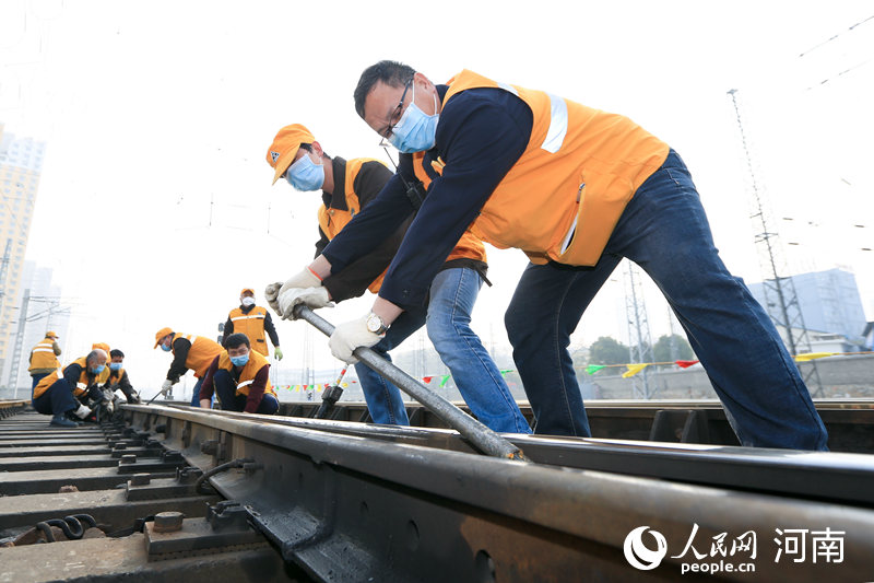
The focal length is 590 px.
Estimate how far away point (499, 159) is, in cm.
130.3
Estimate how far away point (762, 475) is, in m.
0.723
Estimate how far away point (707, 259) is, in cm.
121.7
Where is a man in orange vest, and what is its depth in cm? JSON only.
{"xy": [567, 241], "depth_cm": 132.9}
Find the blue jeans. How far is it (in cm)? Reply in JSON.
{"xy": [695, 306], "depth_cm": 121.7}
